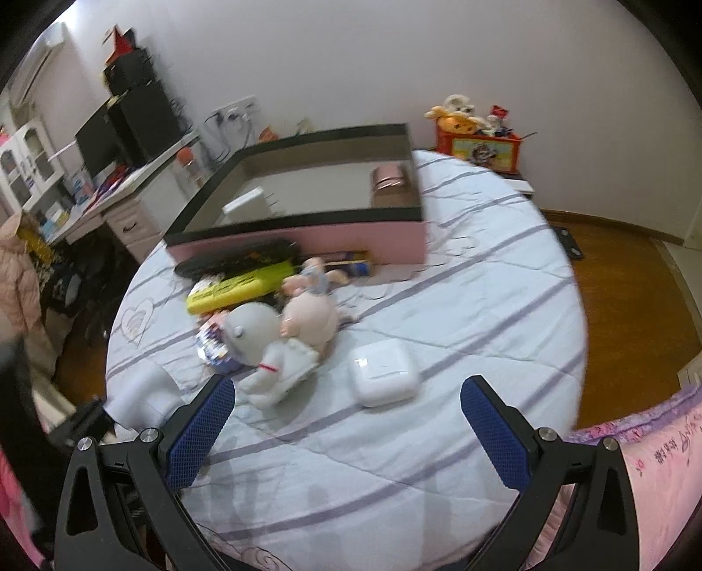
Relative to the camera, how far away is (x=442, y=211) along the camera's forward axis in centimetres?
27.5

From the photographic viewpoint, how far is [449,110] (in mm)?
735

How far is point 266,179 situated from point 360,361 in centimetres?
35.1

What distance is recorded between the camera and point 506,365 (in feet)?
0.538

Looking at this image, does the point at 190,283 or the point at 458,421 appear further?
the point at 190,283

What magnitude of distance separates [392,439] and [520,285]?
165 millimetres

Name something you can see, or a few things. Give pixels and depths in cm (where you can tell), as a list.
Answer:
- monitor (114,145)
- striped white quilt (439,308): 20.4 cm
- orange toy box (478,145): 80.6 cm
- pink round tin (388,180): 24.8 cm
- white earbud case (384,374): 16.4 cm

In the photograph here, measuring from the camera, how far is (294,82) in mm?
865

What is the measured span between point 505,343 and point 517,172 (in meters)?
1.061

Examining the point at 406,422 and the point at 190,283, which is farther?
the point at 190,283

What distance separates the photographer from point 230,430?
170mm

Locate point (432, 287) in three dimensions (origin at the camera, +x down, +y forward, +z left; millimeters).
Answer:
(-12, 217, -72)

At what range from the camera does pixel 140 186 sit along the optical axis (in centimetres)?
77.2

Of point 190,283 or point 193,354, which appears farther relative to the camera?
point 190,283

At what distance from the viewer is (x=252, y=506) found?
132 mm

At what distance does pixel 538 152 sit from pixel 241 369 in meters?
1.501

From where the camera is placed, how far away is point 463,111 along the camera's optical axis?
0.718 metres

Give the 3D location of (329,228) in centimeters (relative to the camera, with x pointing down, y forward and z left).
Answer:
(-6.0, 22.0, 1.4)
